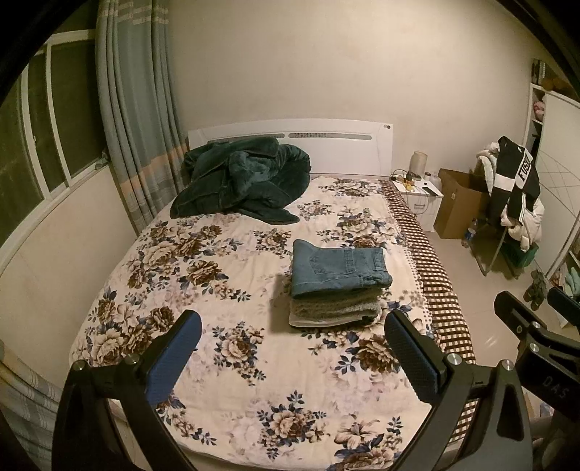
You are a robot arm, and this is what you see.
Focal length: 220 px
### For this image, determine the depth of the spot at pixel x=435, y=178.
1.89 m

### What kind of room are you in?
You are in a bedroom with pale walls and a curtained window.

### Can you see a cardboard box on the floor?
Yes, by the far wall on the right.

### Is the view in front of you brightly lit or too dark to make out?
Brightly lit

